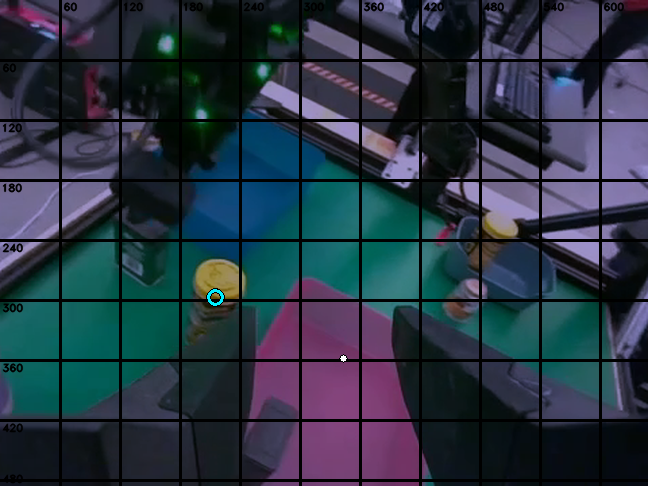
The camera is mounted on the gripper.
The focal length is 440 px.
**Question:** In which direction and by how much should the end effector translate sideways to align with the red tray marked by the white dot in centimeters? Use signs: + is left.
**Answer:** -5.8

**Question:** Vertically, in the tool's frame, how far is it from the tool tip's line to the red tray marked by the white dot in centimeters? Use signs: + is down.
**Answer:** 25.0

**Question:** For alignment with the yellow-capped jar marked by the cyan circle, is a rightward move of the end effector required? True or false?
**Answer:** False

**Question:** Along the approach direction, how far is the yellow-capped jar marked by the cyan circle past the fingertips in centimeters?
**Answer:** 27.4

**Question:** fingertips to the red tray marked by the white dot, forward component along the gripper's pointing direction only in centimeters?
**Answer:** 35.3

